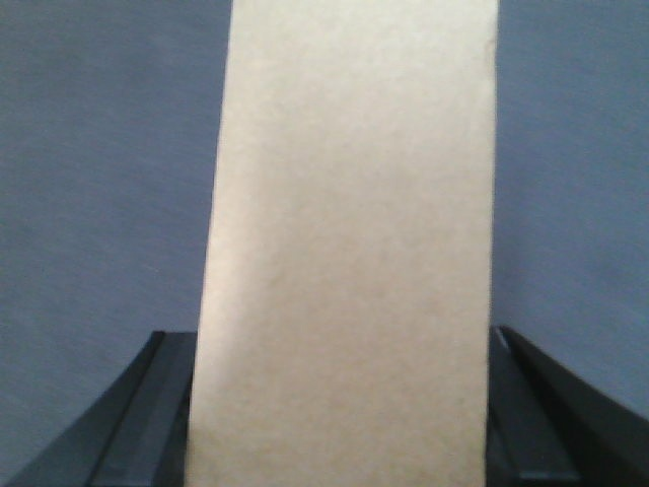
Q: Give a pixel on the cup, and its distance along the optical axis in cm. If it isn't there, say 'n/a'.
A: n/a
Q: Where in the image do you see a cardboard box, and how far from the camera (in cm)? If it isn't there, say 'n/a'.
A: [350, 245], 8.4 cm
